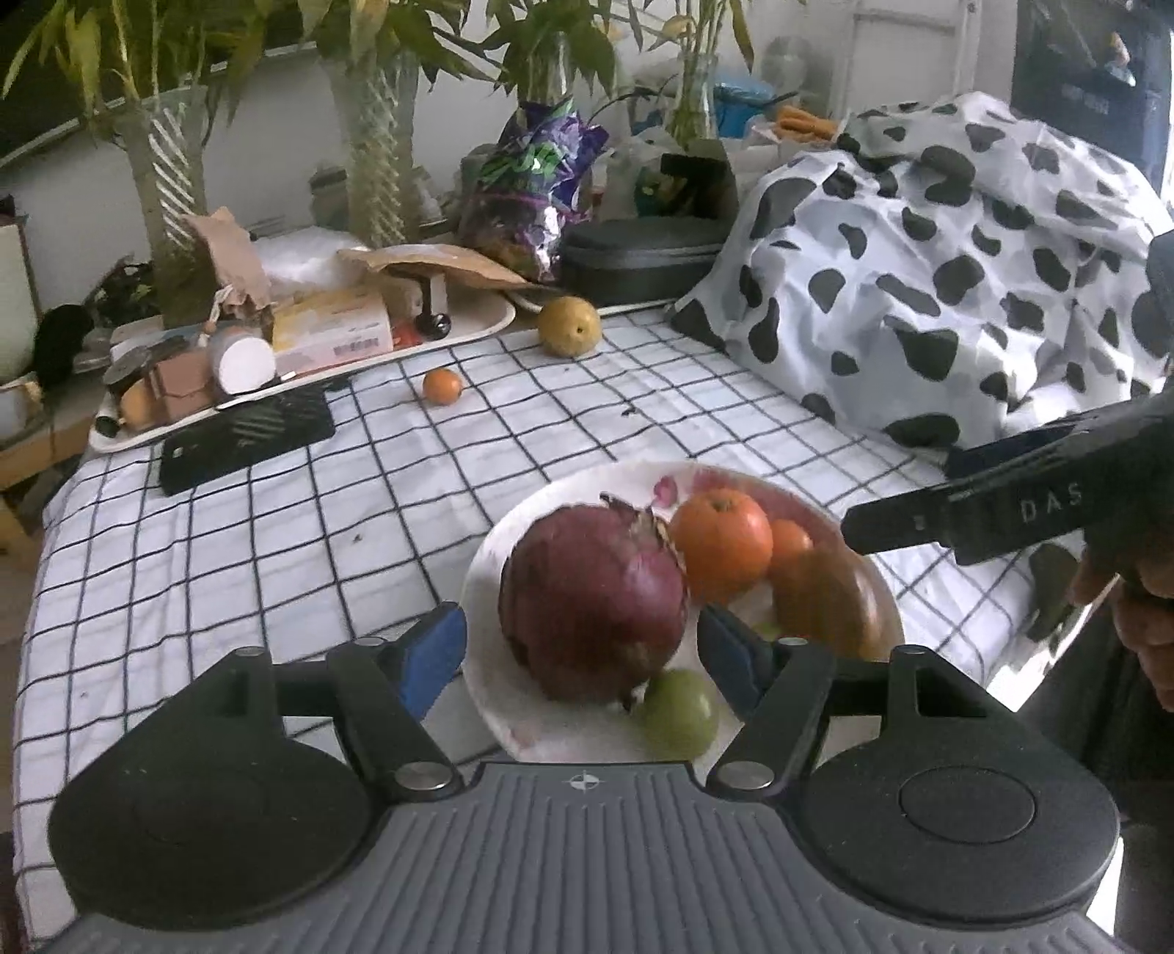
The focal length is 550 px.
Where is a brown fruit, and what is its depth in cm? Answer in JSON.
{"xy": [830, 599], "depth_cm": 21.2}
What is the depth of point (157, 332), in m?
0.445
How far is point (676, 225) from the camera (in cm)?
55.2
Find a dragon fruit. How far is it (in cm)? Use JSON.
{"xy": [595, 595], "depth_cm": 18.1}
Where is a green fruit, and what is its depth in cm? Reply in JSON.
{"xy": [679, 710], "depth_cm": 19.0}
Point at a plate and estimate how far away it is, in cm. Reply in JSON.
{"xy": [492, 705], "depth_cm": 18.8}
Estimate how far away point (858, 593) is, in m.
0.208
